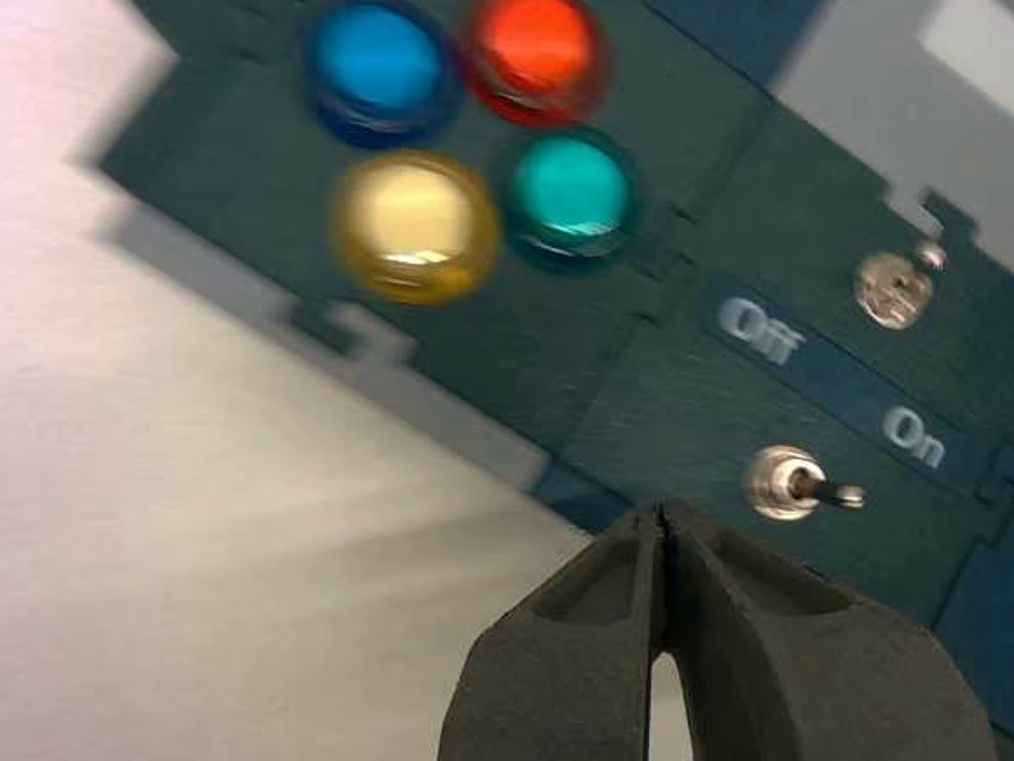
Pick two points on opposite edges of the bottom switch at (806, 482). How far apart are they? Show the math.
True span ≈ 1.5 cm
Endpoints: (806, 452), (806, 515)
Span in the image = 515 - 452 = 63 px
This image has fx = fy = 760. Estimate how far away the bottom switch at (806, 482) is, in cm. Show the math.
Depth = focal length * true span / span in the image = 760 * 1.5 / 63 = 18.1 cm
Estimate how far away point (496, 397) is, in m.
0.163
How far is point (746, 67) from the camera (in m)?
0.179
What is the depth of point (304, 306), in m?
0.156
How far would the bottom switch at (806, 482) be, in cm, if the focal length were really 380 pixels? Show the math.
Depth = focal length * true span / span in the image = 380 * 1.5 / 63 = 9.0 cm
